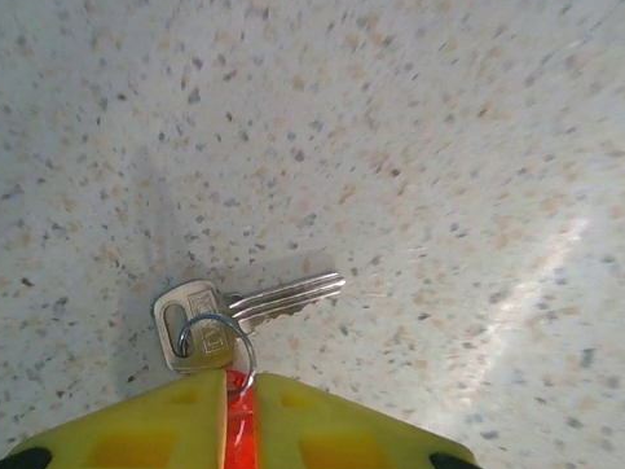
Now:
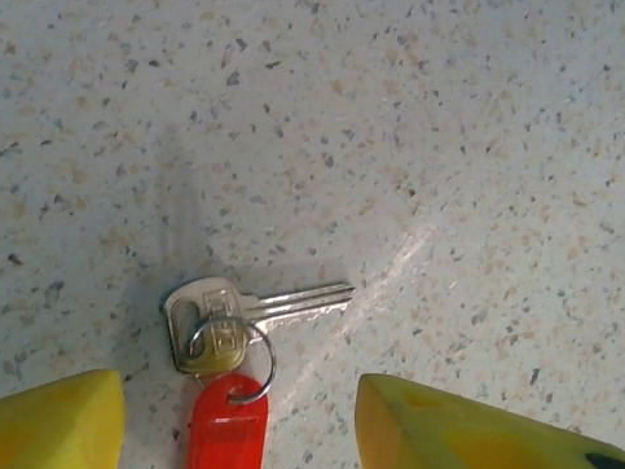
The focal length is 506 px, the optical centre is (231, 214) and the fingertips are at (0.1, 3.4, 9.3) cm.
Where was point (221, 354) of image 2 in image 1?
[211, 352]
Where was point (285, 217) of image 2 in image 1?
[260, 215]
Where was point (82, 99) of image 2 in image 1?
[65, 139]
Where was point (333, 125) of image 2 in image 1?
[298, 120]
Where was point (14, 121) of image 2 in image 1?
[15, 167]
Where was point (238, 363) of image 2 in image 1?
[229, 359]
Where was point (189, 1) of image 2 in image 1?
[146, 37]
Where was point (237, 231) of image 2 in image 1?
[215, 234]
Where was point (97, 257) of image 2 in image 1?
[92, 272]
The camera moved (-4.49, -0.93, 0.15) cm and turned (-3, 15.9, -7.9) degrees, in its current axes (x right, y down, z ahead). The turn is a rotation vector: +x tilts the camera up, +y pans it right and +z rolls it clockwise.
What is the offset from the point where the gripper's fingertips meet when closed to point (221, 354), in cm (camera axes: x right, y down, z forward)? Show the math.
Match in image 1: (211, 352)
Lens distortion: small
Without the rotation = (211, 352) rotated by (3, -15.9, 7.9) degrees = (48, 317)
Disparity in x = 48 - 221 = -173 px
Pixels from centre = 48 - 231 = -183 px
Depth = (focal length * move right - pixels from centre * move ahead) / disparity = (506 * (-4.49) - (-183) * 0.15) / (-173) = (-2271.94 - (-27.45)) / (-173) = -2244.49 / (-173) = 13.0 cm
Right of the camera = (x - centre x) * depth / focal length = (221 - 231) * 13.0 / 506 = -0.3 cm
Down from the camera = (y - centre y) * depth / focal length = (354 - 214) * 13.0 / 506 = 3.6 cm
Offset = (right, down, depth) - fingertips = (-0.3, 3.6, 13.0) - (0.1, 3.4, 9.3) = (-0.4, 0.2, 3.7) cm
Between the fingers? no
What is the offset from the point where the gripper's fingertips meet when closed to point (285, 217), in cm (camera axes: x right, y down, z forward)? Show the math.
Match in image 1: (260, 215)
Lens distortion: small
Without the rotation = (260, 215) rotated by (3, -15.9, 7.9) degrees = (120, 182)
Disparity in x = 120 - 285 = -165 px
Pixels from centre = 120 - 231 = -111 px
Depth = (focal length * move right - pixels from centre * move ahead) / disparity = (506 * (-4.49) - (-111) * 0.15) / (-165) = (-2271.94 - (-16.65)) / (-165) = -2255.29 / (-165) = 13.7 cm
Right of the camera = (x - centre x) * depth / focal length = (285 - 231) * 13.7 / 506 = 1.5 cm
Down from the camera = (y - centre y) * depth / focal length = (217 - 214) * 13.7 / 506 = 0.1 cm
Offset = (right, down, depth) - fingertips = (1.5, 0.1, 13.7) - (0.1, 3.4, 9.3) = (1.4, -3.3, 4.4) cm
Between the fingers? no
